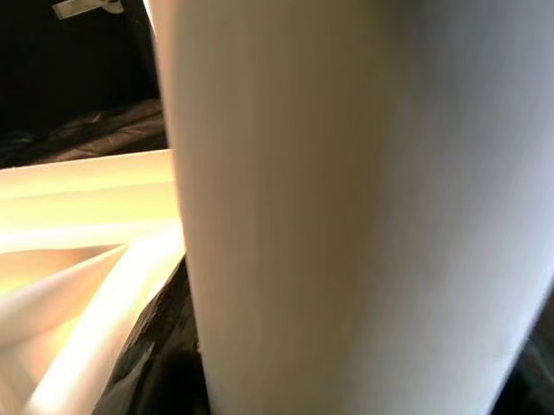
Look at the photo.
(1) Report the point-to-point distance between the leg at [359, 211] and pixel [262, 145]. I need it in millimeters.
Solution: Around 16 millimeters, point to point.
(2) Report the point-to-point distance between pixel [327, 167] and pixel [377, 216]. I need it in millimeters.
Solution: Around 9 millimeters, point to point.
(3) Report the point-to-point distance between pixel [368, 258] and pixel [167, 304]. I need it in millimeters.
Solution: Around 37 millimeters, point to point.
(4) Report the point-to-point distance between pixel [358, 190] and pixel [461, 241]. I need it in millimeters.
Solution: Around 16 millimeters, point to point.
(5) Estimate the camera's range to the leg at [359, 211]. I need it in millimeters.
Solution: 51 millimeters or so.
